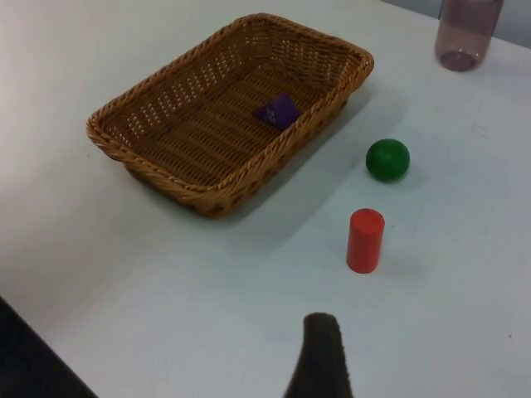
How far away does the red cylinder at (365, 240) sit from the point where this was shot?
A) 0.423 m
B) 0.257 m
A)

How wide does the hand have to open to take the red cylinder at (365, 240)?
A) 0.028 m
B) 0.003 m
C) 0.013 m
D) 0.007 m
A)

